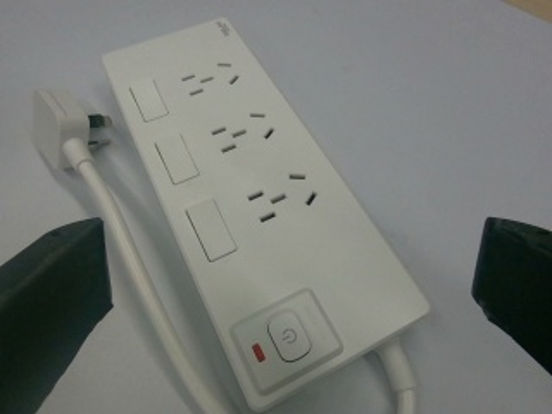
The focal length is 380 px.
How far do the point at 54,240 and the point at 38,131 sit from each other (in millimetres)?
163

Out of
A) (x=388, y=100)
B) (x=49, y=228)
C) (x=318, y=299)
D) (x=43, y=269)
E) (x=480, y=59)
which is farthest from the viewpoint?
(x=480, y=59)

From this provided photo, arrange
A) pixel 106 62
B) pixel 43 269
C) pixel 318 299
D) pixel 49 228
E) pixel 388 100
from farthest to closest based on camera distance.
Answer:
pixel 388 100 → pixel 106 62 → pixel 49 228 → pixel 318 299 → pixel 43 269

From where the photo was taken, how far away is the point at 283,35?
272 millimetres

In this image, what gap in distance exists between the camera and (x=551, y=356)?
0.07 m

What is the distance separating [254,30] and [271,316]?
8.35 inches

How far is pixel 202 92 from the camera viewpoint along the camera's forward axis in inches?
8.29

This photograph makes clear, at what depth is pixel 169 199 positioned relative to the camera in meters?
0.18

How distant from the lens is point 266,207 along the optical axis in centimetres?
17.8

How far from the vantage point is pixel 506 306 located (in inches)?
3.29

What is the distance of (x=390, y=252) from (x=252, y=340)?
0.237 ft

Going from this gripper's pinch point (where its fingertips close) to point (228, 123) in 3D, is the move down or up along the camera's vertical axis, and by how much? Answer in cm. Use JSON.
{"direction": "up", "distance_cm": 5.1}

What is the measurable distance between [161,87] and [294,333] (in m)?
0.15

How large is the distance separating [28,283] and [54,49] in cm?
25.8

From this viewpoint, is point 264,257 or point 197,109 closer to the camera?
point 264,257

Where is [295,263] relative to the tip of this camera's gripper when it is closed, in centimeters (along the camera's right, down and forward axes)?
(0.6, 1.8, 5.3)

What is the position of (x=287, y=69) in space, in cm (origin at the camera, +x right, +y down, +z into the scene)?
(0.7, -9.3, 25.6)

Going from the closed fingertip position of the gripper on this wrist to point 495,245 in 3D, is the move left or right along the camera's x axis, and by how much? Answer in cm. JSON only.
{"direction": "right", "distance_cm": 4.6}

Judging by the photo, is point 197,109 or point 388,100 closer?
point 197,109

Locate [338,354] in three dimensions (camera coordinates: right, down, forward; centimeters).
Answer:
(2.5, 5.8, 14.9)

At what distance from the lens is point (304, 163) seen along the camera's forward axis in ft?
0.63

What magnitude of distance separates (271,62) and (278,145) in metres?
0.09

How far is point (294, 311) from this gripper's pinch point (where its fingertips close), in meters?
0.06

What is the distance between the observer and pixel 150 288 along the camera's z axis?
156mm

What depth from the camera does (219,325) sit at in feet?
0.50

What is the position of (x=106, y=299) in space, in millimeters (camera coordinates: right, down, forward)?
(-40, 22, 86)

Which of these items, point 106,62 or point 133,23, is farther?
point 133,23
